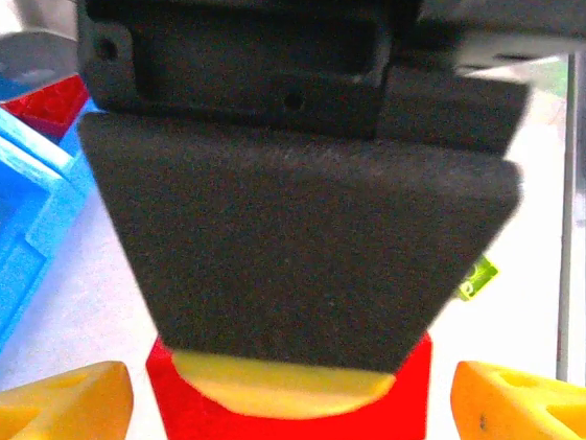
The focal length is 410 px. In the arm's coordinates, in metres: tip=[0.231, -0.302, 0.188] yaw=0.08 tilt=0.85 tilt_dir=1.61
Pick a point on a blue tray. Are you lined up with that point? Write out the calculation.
Blue tray: pixel (25, 186)
Where the gripper would land if it went straight down: (291, 385)
Offset right in the picture ~ -0.148 m
Offset up in the picture ~ 0.113 m
Picture right, in the arm's axes = (cos(yaw), sin(yaw)) = (cos(0.08), sin(0.08)) = (0.997, 0.080)
Picture up, in the arm's axes = (-sin(yaw), cos(yaw)) = (-0.080, 0.997)
Move = offset right * picture right + offset up * picture up = -0.148 * (0.997, 0.080) + 0.113 * (-0.080, 0.997) = (-0.157, 0.101) m
Target = tip + move = (0.231, -0.302) + (-0.157, 0.101) = (0.074, -0.201) m
Distance to move = sqrt((-0.157)**2 + 0.101**2) = 0.187 m
Lined up (within 0.02 m)? 0.187 >= 0.02, so no
